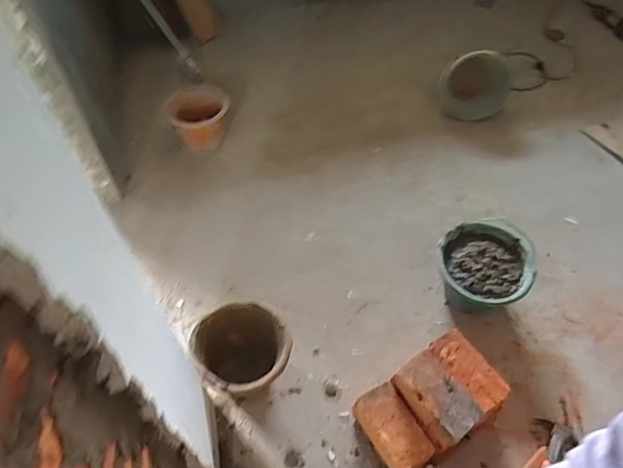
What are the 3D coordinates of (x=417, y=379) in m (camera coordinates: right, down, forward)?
(0.236, 0.323, 1.068)

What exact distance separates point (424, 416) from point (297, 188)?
0.878 meters

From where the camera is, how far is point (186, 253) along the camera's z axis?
1.589 m

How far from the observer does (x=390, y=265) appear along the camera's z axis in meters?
1.533

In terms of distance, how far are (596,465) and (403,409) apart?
0.822 meters

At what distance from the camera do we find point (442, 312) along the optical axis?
1424mm

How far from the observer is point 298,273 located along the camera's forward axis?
1566mm

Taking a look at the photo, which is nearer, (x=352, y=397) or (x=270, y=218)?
(x=352, y=397)

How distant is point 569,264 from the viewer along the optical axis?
154.5cm

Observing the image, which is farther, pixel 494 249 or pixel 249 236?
pixel 249 236

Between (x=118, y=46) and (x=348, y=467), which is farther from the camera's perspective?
(x=118, y=46)

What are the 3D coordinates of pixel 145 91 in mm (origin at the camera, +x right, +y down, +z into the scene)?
(-697, -600, 2016)

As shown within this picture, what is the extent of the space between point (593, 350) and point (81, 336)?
4.582ft

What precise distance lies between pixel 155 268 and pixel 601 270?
1457 millimetres

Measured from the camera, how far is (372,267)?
152.9 centimetres

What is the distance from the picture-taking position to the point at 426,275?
1498 mm

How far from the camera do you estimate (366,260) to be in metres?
1.548

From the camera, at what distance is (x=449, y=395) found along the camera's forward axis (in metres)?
1.043

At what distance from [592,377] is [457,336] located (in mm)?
488

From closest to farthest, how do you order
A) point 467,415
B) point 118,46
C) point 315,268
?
point 467,415 → point 315,268 → point 118,46

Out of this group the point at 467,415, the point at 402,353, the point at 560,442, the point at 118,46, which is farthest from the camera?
the point at 118,46

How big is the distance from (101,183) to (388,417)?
1.097 meters

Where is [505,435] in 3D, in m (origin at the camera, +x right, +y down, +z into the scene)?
(0.489, 0.507, 1.207)
